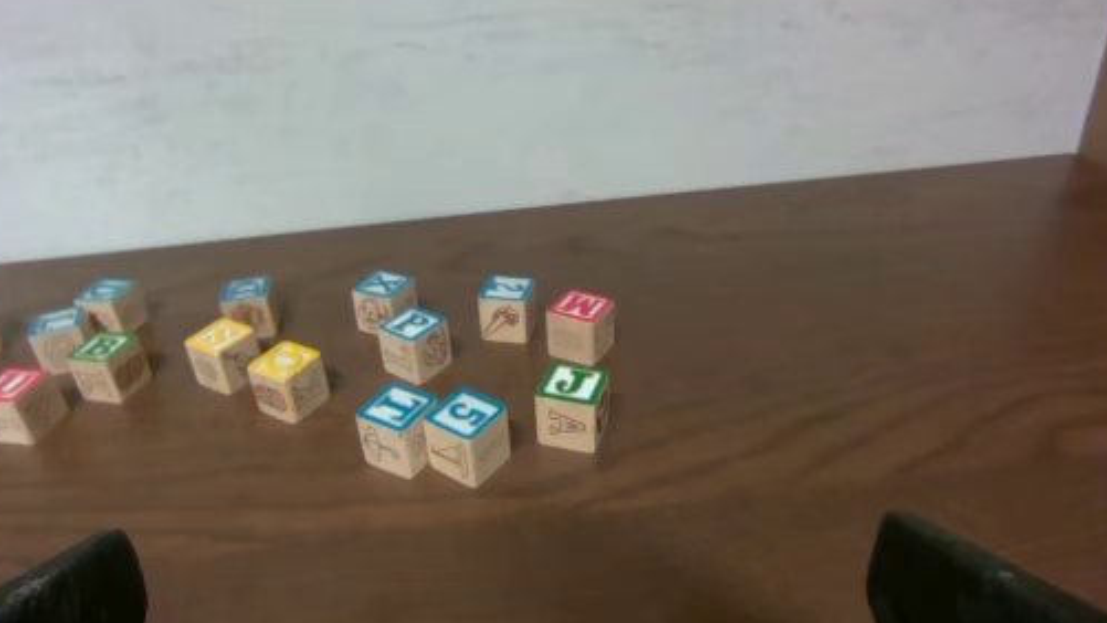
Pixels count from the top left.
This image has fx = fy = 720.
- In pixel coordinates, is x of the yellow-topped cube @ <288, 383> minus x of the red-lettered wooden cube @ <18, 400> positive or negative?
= positive
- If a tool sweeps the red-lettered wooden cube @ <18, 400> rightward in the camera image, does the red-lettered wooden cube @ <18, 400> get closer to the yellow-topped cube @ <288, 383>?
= yes
